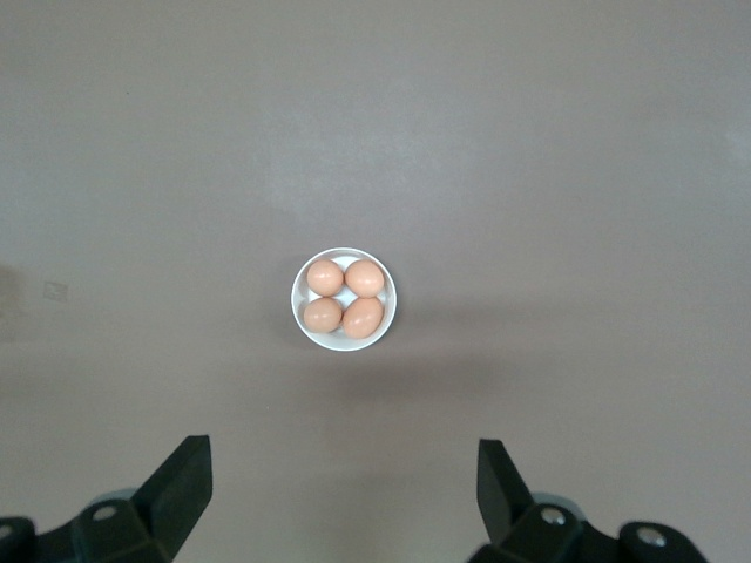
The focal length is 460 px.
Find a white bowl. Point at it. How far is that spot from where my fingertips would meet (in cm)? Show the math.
Where the fingertips would meet: at (348, 448), depth ≈ 16.4 cm
White bowl: at (337, 340), depth ≈ 53.6 cm
Forward = object depth − fingertip depth = 53.6 − 16.4 = 37.2 cm
Right of the fingertips ≈ -3.8 cm
Down from the fingertips ≈ 0.8 cm
Straight-line distance = √(forward² + right² + down²) = √(37.2² + (-3.8)² + 0.8²) = 37.4 cm
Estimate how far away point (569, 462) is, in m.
0.588
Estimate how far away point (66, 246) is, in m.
0.558
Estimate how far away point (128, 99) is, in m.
0.533
